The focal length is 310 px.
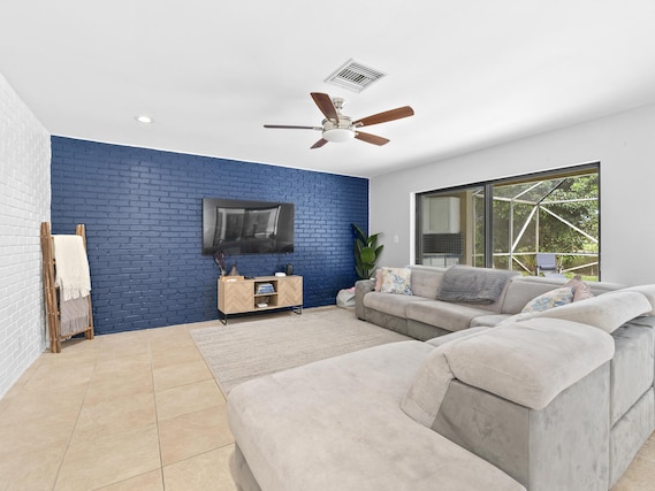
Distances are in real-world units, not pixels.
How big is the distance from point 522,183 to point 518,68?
2.19m

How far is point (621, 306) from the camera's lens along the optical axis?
1570 mm

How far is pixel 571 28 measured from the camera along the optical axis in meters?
1.93

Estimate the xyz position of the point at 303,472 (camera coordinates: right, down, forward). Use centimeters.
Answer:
(-7, 68, 95)

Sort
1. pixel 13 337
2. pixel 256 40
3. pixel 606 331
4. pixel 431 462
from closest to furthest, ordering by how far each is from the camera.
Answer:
pixel 431 462, pixel 606 331, pixel 256 40, pixel 13 337

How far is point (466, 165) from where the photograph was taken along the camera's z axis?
4588mm

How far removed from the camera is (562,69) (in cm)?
238

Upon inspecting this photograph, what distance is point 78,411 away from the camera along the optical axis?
6.93 ft

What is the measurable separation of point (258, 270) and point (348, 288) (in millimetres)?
1886

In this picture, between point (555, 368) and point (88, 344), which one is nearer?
point (555, 368)

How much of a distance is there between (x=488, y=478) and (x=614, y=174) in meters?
3.61

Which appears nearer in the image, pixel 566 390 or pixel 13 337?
pixel 566 390

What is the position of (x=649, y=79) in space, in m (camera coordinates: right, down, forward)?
(2.51, -1.30, 2.57)

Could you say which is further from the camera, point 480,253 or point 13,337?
point 480,253

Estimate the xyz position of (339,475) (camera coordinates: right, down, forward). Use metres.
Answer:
(0.03, 0.67, 0.92)

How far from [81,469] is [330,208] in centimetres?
481

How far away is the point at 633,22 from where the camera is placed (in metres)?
1.90

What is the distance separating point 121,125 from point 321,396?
3542mm

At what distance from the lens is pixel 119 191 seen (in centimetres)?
393

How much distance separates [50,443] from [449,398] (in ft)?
7.34

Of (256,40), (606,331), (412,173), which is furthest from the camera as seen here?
(412,173)

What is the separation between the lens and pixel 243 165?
486 centimetres

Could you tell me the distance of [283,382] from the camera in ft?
4.91
